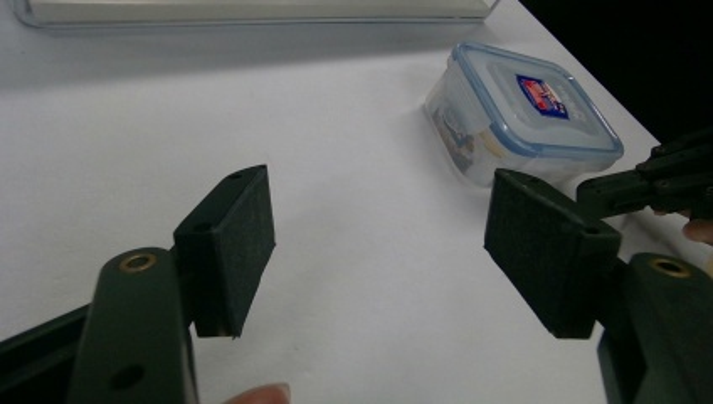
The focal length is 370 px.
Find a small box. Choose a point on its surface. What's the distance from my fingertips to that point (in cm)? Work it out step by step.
Where the fingertips would meet: pixel (372, 186), depth ≈ 10.8 cm
Small box: pixel (520, 108), depth ≈ 22.0 cm
Ahead = object depth - fingertip depth = 22.0 - 10.8 = 11.2 cm
Right of the fingertips ≈ 9.4 cm
Down from the fingertips ≈ -5.2 cm
Straight-line distance = √(ahead² + right² + down²) = √(11.2² + 9.4² + (-5.2)²) = 15.5 cm
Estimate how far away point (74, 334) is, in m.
0.063
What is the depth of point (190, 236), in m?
0.072
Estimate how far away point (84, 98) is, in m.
0.161
